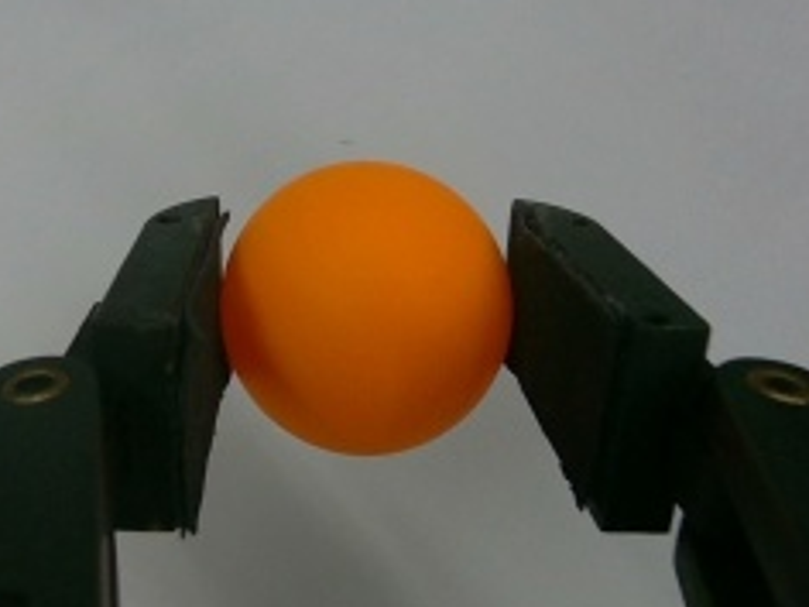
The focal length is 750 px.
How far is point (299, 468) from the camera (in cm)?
16.0
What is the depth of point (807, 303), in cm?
19.5
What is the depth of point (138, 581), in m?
0.147
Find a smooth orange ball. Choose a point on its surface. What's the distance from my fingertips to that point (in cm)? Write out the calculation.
Where the fingertips would meet: pixel (362, 258), depth ~ 11.2 cm
Smooth orange ball: pixel (368, 289), depth ~ 7.7 cm
Forward = object depth - fingertip depth = 7.7 - 11.2 = -3.5 cm
Right of the fingertips ~ -0.2 cm
Down from the fingertips ~ 0.1 cm
Distance = sqrt(forward**2 + right**2 + down**2) = sqrt((-3.5)**2 + (-0.2)**2 + 0.1**2) = 3.5 cm
